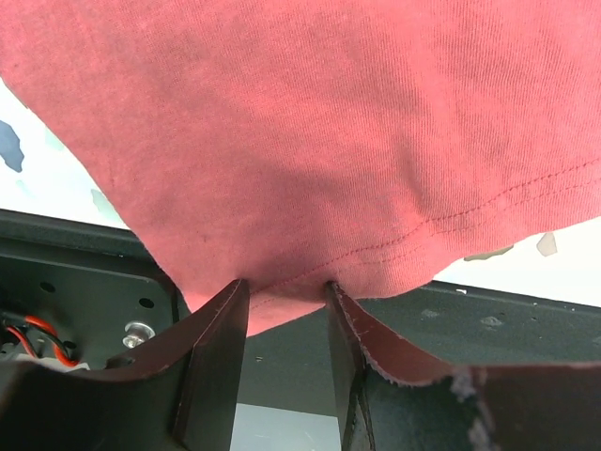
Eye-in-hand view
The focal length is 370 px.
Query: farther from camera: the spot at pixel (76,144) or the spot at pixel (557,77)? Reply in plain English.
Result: The spot at pixel (76,144) is farther.
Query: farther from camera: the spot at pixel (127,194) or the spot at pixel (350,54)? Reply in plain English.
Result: The spot at pixel (127,194) is farther.
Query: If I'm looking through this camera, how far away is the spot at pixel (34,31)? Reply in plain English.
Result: Somewhere near 0.099 meters.
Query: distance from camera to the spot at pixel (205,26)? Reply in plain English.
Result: Its depth is about 0.095 meters.
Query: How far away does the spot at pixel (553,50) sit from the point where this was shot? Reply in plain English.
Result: 0.093 meters from the camera.
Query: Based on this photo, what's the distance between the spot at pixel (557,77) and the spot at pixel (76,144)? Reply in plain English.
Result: About 0.145 meters, straight-line.
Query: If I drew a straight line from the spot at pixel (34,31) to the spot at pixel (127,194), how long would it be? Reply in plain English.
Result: 0.053 meters
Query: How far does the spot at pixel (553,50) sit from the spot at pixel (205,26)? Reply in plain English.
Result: Estimated: 0.090 meters.
